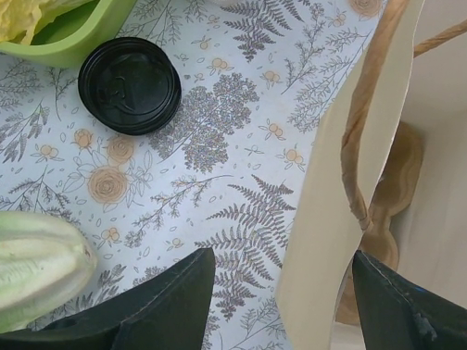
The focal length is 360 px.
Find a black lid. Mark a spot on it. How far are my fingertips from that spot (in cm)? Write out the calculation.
Where the fingertips would meet: at (283, 258), depth ≈ 14.9 cm
Black lid: at (128, 81), depth ≈ 36.2 cm
Forward = object depth − fingertip depth = 36.2 − 14.9 = 21.3 cm
Right of the fingertips ≈ -15.7 cm
Down from the fingertips ≈ -15.2 cm
Straight-line distance = √(forward² + right² + down²) = √(21.3² + (-15.7)² + (-15.2)²) = 30.5 cm
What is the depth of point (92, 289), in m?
0.371
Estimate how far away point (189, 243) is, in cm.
38.7
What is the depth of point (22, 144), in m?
0.371
